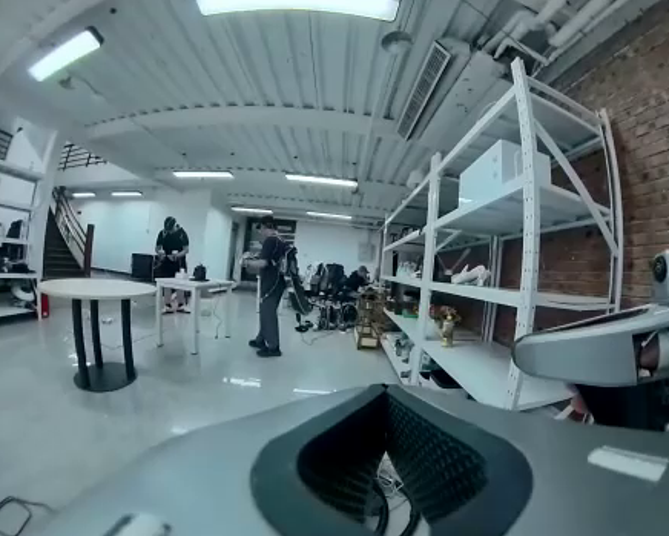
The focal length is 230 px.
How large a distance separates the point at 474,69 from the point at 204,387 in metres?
3.18

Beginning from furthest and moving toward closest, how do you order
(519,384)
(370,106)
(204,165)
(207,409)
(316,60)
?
1. (204,165)
2. (370,106)
3. (316,60)
4. (207,409)
5. (519,384)

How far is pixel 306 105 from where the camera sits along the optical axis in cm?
246.9

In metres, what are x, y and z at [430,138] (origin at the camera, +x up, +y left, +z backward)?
(1.442, -1.000, -2.219)

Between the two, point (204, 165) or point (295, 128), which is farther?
point (204, 165)

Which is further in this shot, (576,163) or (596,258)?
(576,163)

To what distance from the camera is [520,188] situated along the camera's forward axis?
2.084 feet

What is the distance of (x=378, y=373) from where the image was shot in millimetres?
2254

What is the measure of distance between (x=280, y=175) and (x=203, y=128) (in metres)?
1.84

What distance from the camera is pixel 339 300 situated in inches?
201.55

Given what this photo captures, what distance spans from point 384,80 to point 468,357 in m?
2.40

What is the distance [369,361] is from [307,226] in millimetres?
4091

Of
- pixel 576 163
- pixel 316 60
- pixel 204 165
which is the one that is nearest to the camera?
pixel 576 163

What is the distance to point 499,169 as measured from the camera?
803 millimetres

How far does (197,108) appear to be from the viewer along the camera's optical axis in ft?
8.21

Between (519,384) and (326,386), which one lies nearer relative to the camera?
(519,384)

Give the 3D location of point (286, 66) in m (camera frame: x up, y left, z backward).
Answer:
(1.931, 0.553, -1.885)

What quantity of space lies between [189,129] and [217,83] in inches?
49.58

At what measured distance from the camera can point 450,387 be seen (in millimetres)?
1084

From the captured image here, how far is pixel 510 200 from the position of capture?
2.603 ft

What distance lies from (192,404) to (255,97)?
3046 mm

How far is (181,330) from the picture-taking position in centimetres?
305.4

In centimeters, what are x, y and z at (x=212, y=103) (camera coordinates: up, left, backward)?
(197.8, 157.1, -245.6)
